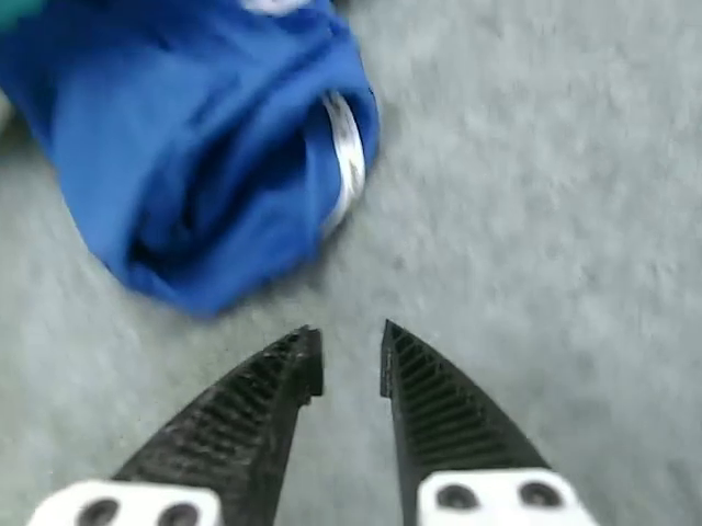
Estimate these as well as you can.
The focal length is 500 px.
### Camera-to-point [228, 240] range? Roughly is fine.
203 millimetres.

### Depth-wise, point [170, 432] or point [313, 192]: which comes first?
Point [170, 432].

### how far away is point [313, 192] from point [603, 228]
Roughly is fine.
112 millimetres.

